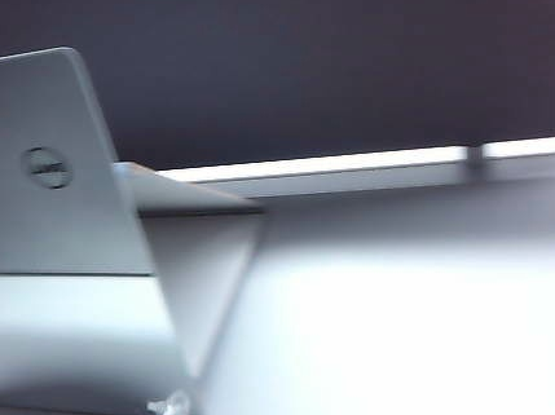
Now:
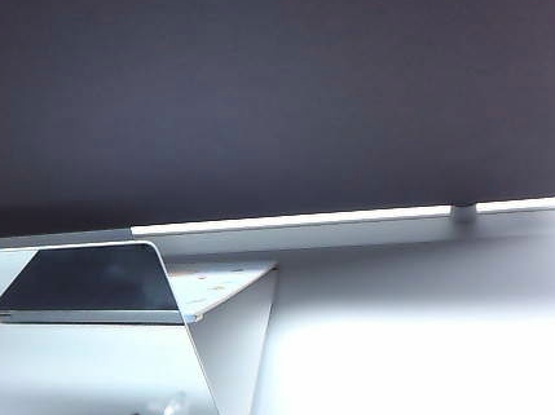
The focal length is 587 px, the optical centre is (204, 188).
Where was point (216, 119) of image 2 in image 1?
[202, 36]
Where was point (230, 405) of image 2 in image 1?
[196, 333]
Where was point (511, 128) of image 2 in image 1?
[526, 44]
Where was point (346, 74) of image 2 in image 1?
out of view
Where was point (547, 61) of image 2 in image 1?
out of view
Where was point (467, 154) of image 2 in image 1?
[478, 78]
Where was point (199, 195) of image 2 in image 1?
[186, 131]
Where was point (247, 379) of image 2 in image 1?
[218, 309]
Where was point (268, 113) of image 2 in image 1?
[257, 27]
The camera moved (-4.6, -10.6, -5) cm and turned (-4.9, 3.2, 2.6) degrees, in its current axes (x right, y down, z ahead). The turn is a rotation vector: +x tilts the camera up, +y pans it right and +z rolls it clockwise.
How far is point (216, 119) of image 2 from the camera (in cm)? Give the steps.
In image 1: (202, 36)
Lens distortion: small
Without the rotation = (202, 36) rotated by (4.9, -3.2, -2.6) degrees = (160, -18)
Disparity in y = -18 - 119 = -137 px
Pixels from centre = -18 - 188 = -206 px
Depth = (focal length * move down - pixels from centre * move ahead) / disparity = (587 * (-10.6) - (-206) * (-5)) / (-137) = (-6222.2 - 1030) / (-137) = -7252.2 / (-137) = 52.9 cm
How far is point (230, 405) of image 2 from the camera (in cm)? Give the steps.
In image 1: (196, 333)
Lens distortion: small
Without the rotation = (196, 333) rotated by (4.9, -3.2, -2.6) degrees = (169, 282)
Disparity in y = 282 - 405 = -123 px
Pixels from centre = 282 - 188 = 94 px
Depth = (focal length * move down - pixels from centre * move ahead) / disparity = (587 * (-10.6) - 94 * (-5)) / (-123) = (-6222.2 - (-470)) / (-123) = -5752.2 / (-123) = 46.8 cm
